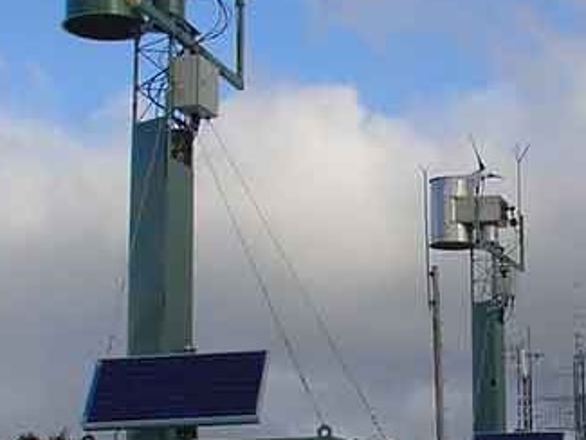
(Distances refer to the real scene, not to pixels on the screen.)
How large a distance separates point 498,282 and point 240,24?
1459 cm

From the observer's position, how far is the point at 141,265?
12.7 meters

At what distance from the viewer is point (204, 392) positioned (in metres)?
11.3

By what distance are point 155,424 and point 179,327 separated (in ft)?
5.53

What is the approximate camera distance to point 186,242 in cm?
1296

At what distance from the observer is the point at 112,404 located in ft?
37.6

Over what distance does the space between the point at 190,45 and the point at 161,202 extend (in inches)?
64.7

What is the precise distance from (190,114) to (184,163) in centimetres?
42

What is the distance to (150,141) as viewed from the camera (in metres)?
13.0

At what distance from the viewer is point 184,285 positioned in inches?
509

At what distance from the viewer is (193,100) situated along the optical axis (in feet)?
43.0

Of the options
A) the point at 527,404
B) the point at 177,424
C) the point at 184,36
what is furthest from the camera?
the point at 527,404

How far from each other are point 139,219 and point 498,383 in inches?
632

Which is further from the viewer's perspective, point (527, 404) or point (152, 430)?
point (527, 404)

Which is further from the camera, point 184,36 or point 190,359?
point 184,36

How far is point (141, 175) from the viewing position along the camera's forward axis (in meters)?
12.9

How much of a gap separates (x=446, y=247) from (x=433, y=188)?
1062mm

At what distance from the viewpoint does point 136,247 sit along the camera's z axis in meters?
12.8

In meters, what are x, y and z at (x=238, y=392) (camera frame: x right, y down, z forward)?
(-0.37, 1.19, 11.11)

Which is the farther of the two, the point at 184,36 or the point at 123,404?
the point at 184,36

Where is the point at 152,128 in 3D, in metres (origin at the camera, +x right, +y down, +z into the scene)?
(-1.13, -0.73, 13.02)

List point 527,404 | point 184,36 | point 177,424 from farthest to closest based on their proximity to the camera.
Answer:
point 527,404, point 184,36, point 177,424

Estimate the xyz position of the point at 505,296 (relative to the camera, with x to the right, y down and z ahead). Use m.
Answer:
(3.69, 1.33, 27.94)
